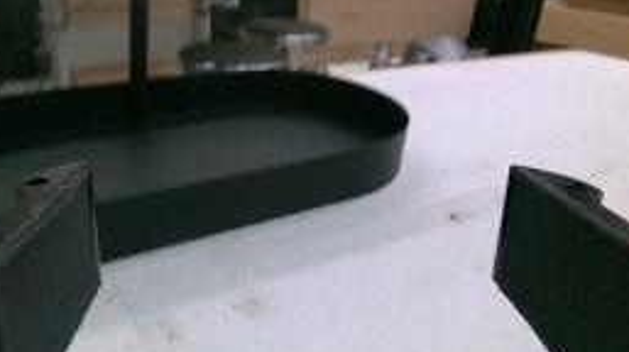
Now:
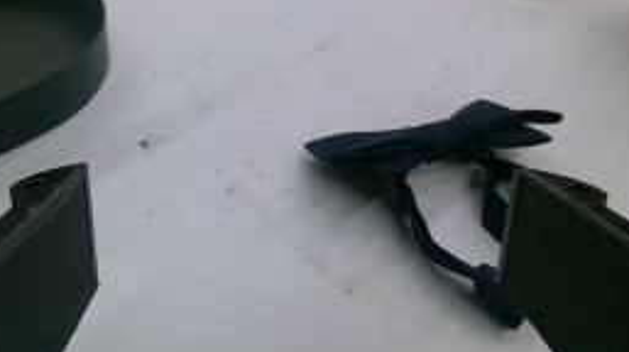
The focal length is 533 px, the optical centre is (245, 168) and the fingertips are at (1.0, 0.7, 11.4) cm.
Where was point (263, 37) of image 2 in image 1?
[542, 157]
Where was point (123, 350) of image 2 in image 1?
out of view
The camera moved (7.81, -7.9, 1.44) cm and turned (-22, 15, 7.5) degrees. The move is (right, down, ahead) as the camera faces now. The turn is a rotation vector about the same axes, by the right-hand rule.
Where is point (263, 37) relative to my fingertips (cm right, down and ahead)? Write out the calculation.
Same point in image 1: (542, 157)
Lens distortion: small
Without the rotation = (542, 157) rotated by (22, -15, -7.5) degrees = (380, -79)
Shift in x = 380 - 263 = 117 px
Pixels from centre = 380 - 245 = 135 px
Depth = (focal length * move right - pixels from centre * move ahead) / shift = (533 * 7.81 - 135 * 1.44) / 117 = (4162.73 - 194.4) / 117 = 3968.33 / 117 = 33.9 cm
Right of the camera = (x - centre x) * depth / focal length = (263 - 245) * 33.9 / 533 = 1.1 cm
Down from the camera = (y - centre y) * depth / focal length = (37 - 168) * 33.9 / 533 = -8.3 cm
From the fingertips = (right, down, depth) - fingertips = (1.1, -8.3, 33.9) - (1.0, 0.7, 11.4) = (0.1, -9.0, 22.5) cm
Would closing now pinch that exact spot? no
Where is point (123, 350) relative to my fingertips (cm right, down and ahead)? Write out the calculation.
Same point in image 1: out of view, so can't triangulate
Estimated depth ≈ 18.8 cm
Right of the camera = (x - centre x) * depth / focal length = (123 - 245) * 18.8 / 533 = -4.3 cm
Down from the camera = (y - centre y) * depth / focal length = (350 - 168) * 18.8 / 533 = 6.4 cm
From the fingertips = (right, down, depth) - fingertips = (-4.3, 6.4, 18.8) - (1.0, 0.7, 11.4) = (-5.3, 5.7, 7.4) cm
Would closing now pinch that exact spot? no
